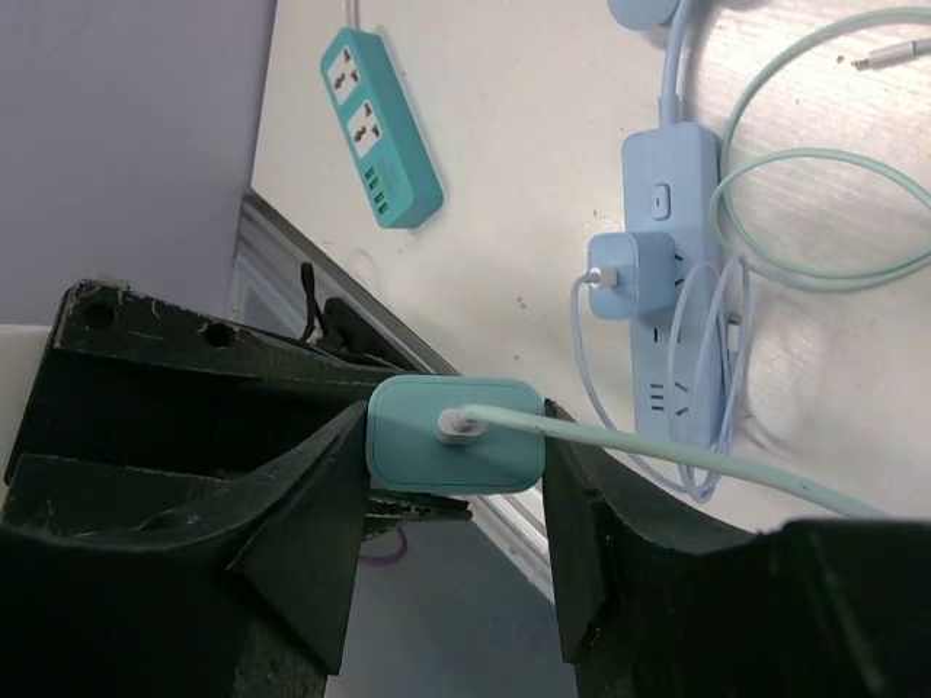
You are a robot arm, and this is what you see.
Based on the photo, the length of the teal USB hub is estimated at 6 inches.
